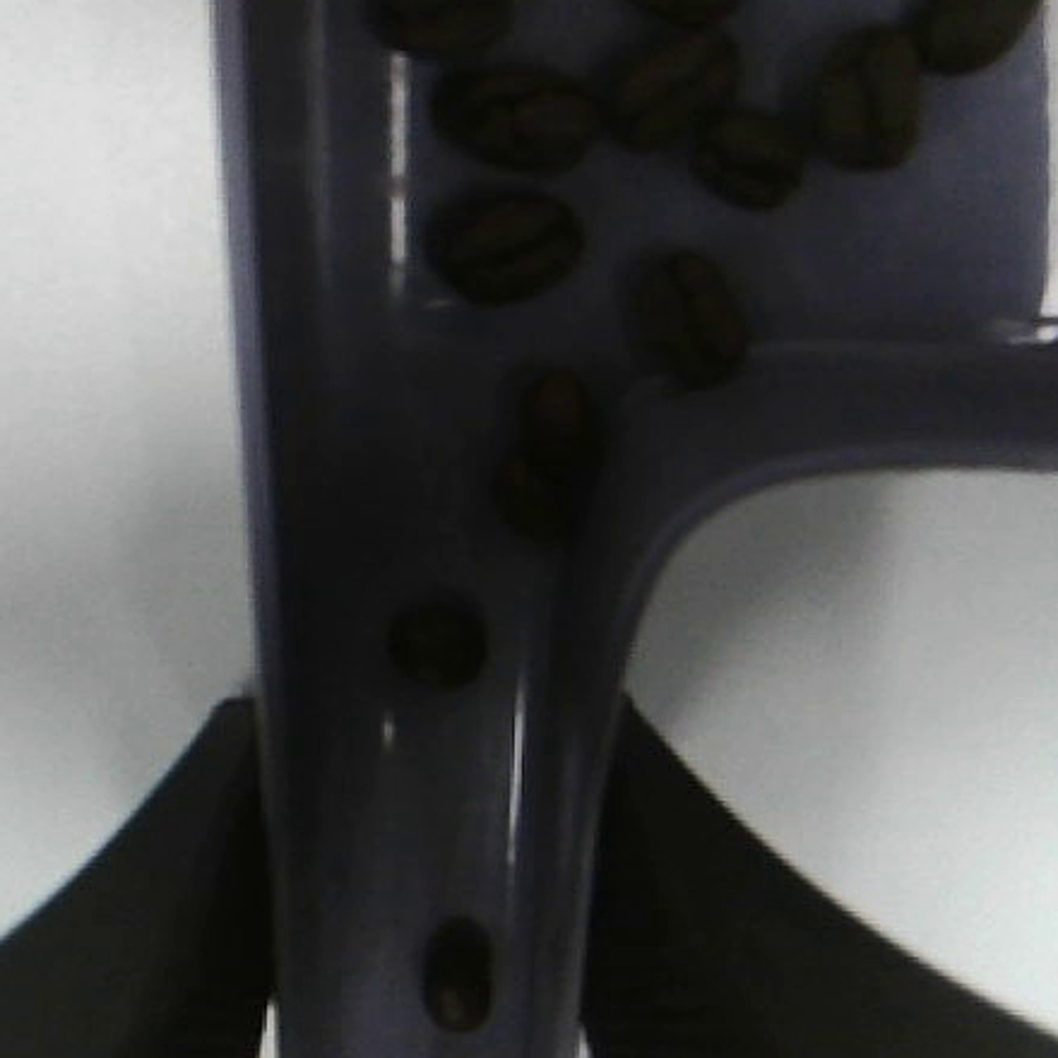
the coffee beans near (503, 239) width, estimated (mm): 10
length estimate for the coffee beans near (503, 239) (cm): 1.5
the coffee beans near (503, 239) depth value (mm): 112
